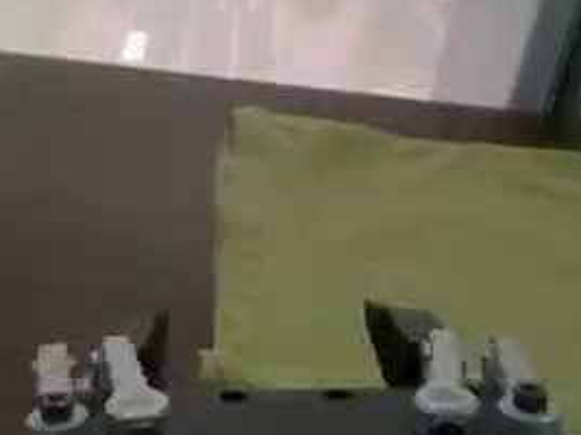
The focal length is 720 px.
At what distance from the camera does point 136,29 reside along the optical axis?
70.9cm

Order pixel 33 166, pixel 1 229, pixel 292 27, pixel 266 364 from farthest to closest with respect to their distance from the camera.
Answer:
pixel 292 27
pixel 33 166
pixel 1 229
pixel 266 364

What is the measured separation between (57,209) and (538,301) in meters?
0.256

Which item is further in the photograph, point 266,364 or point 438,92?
point 438,92

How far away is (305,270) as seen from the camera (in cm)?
37.1

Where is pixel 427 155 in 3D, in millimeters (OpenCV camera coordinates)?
(93, -44, 501)

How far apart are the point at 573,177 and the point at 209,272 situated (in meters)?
0.279

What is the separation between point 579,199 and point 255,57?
370 mm

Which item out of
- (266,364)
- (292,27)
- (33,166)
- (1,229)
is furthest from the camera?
(292,27)

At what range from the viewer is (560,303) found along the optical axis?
379 mm

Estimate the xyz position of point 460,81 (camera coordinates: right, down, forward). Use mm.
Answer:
(177, -144, 761)

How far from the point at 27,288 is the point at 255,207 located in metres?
0.138

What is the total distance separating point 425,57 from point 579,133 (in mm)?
216

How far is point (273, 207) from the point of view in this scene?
41.6 centimetres

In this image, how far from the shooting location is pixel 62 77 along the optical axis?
1.746ft

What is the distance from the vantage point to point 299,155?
0.475 metres

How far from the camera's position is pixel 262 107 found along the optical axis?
1.751 ft

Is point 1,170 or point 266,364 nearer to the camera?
point 266,364

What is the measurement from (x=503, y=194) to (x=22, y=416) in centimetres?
32.2

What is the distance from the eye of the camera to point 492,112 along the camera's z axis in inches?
22.98

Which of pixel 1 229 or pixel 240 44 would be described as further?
pixel 240 44

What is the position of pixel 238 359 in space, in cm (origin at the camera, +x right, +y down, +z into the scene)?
(-2.3, 6.0, 31.0)

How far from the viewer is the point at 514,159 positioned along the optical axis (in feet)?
1.677
